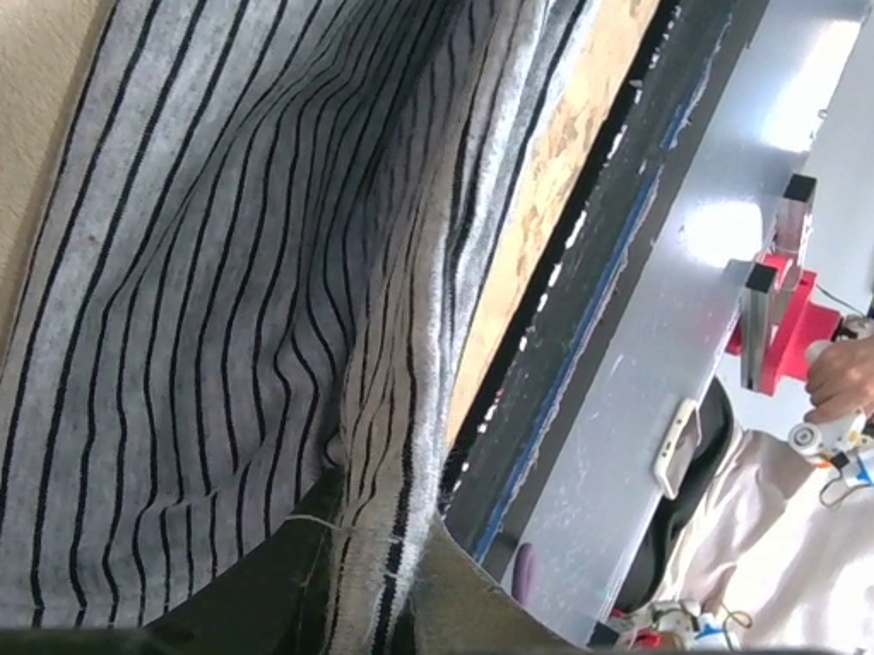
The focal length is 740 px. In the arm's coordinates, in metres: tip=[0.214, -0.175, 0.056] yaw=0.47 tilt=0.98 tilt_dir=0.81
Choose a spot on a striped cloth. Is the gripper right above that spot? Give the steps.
Striped cloth: pixel (320, 89)
Where the gripper would land: (214, 406)
Error right in the picture ≈ 0.021 m
Error up in the picture ≈ 0.069 m
Picture right, in the arm's axes = (cos(yaw), sin(yaw)) = (cos(0.47), sin(0.47)) = (0.892, 0.453)
Picture up, in the arm's axes = (-sin(yaw), cos(yaw)) = (-0.453, 0.892)
Move = error right · picture right + error up · picture up = 0.021 · (0.892, 0.453) + 0.069 · (-0.453, 0.892) = (-0.013, 0.071) m
Goal = tip + move = (0.214, -0.175) + (-0.013, 0.071) = (0.201, -0.104) m
Distance to move = √((-0.013)² + 0.071²) = 0.072 m
Lined up (within 0.02 m)? 0.072 ≥ 0.02, so no
